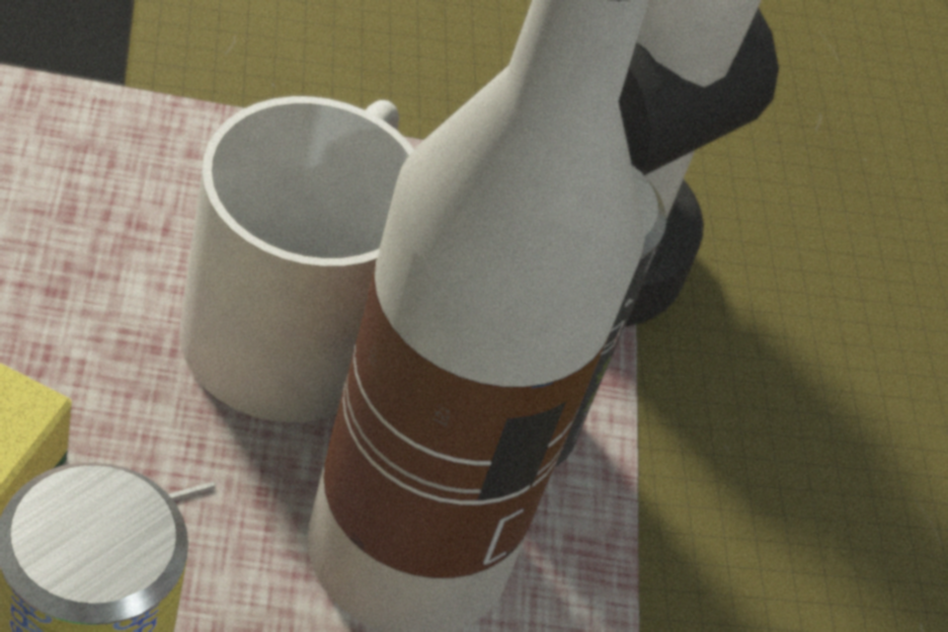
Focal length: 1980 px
**Question:** Could you estimate how far the point at (11,619) is from the camera (cm)? Just the number.
**Answer:** 55.2

**Question:** How far into the scene is the mug seen at (271,298), counting from the camera (cm)? Just the number.
**Answer:** 70.0

**Question:** Tell me how far it is between the mug seen at (271,298) and the point at (11,619). (Unit: cm) Just the number.
**Answer:** 18.3

**Question:** Find the distance between the point at (373,195) and the camera. (Unit: cm) Just the number.
**Answer:** 75.7

**Question:** Could you work out the distance between the point at (373,195) and the point at (558,79) (cm)? Just the number.
**Answer:** 23.7

